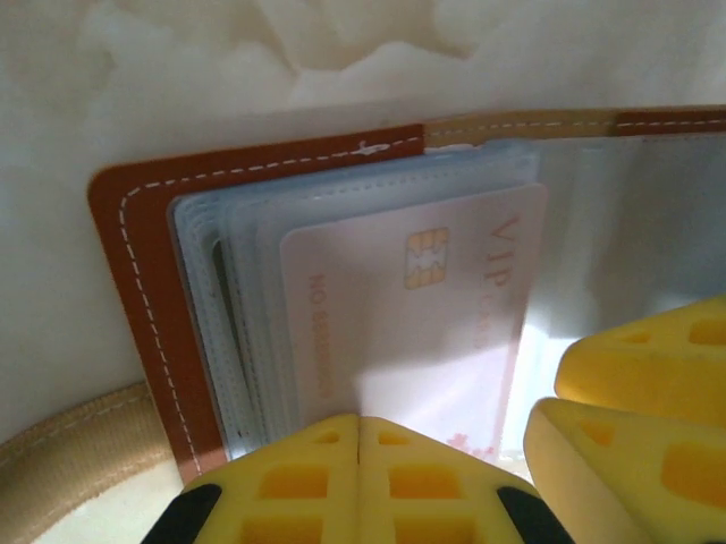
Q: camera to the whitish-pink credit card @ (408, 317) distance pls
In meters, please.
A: 0.090 m
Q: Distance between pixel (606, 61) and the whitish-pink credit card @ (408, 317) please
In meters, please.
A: 0.074 m
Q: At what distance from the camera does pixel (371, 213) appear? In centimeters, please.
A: 7.8 cm
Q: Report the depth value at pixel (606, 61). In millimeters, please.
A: 100 mm
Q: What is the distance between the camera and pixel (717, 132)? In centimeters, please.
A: 10.7 cm
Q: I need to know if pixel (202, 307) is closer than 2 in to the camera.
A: no
